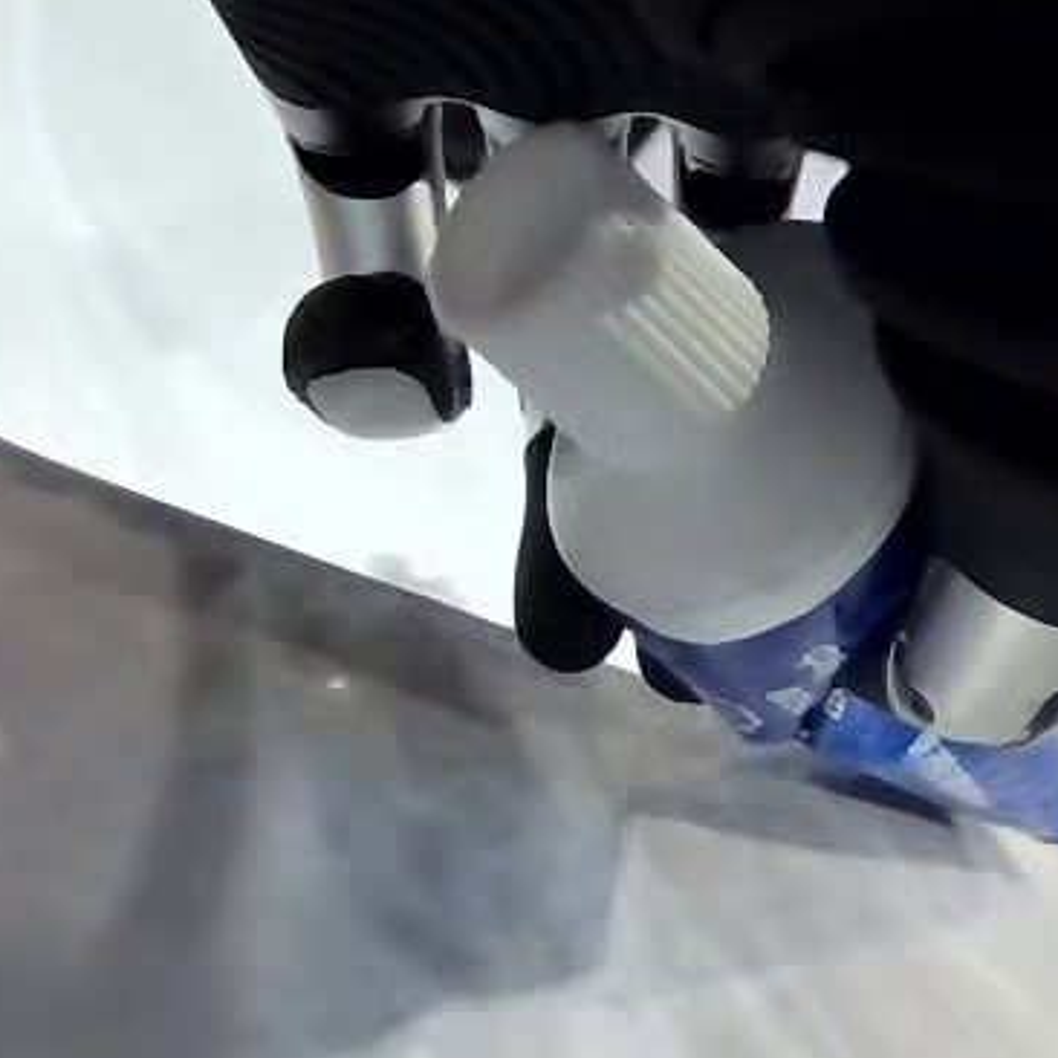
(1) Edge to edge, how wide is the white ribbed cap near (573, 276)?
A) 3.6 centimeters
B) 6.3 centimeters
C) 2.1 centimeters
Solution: C)
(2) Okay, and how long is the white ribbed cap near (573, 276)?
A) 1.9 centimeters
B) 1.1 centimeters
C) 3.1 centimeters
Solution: C)
